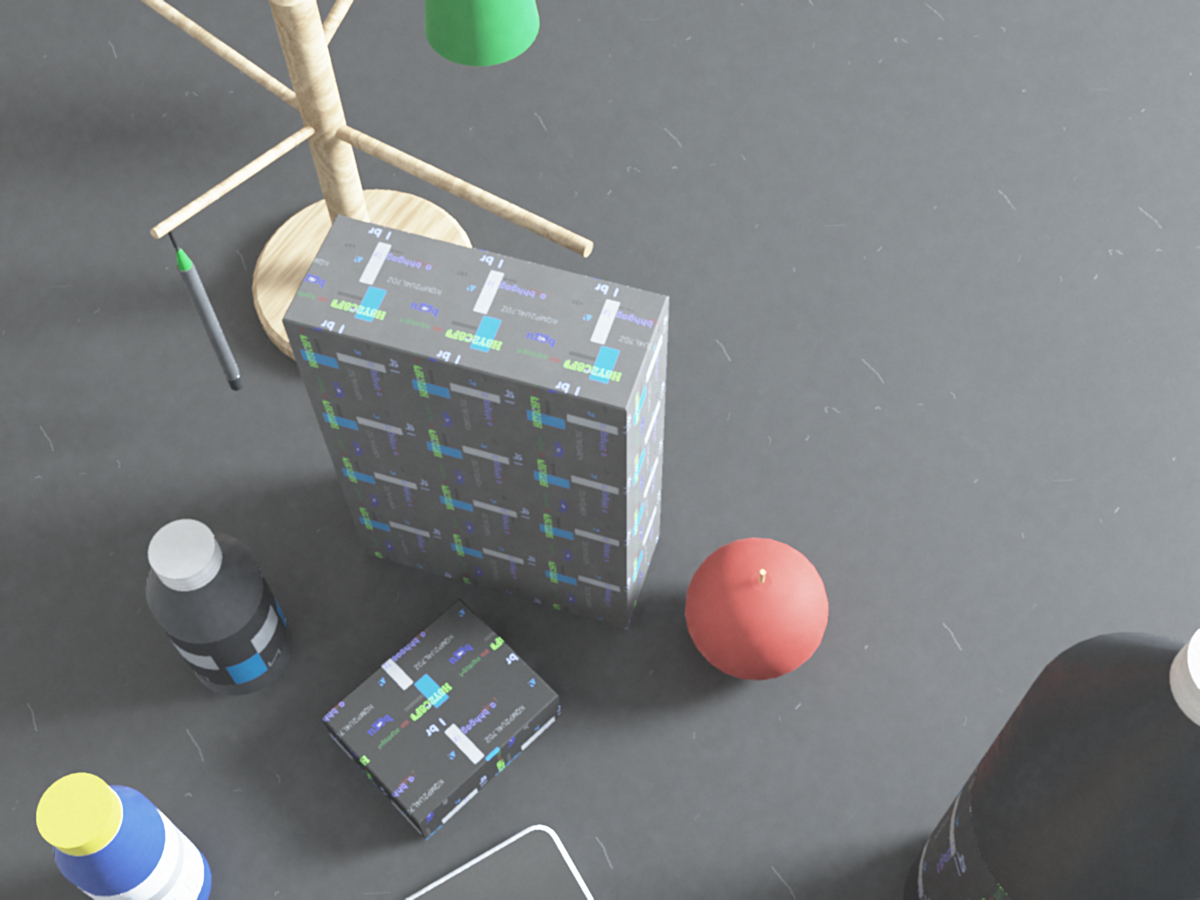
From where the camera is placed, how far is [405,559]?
76.1 centimetres

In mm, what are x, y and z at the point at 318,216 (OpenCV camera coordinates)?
(-173, -143, 873)

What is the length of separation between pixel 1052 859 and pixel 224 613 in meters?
0.380

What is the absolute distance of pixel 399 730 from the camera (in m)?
0.691

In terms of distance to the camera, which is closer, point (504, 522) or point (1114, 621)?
point (504, 522)

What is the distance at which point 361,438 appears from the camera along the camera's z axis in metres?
0.654

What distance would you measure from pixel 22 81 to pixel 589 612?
548mm

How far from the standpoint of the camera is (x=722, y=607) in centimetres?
68.8

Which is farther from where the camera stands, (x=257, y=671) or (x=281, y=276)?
(x=281, y=276)

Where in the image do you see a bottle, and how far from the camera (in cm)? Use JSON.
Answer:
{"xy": [217, 608], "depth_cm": 65.9}

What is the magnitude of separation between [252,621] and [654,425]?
21.5cm

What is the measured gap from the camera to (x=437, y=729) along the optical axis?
691mm

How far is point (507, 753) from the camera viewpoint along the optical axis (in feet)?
2.293

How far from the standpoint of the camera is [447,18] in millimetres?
809

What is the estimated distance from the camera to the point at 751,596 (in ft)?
2.247

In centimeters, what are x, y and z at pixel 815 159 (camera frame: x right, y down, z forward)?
(13.7, -18.5, 90.8)

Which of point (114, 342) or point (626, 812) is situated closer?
point (626, 812)

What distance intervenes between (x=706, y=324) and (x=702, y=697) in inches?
9.16
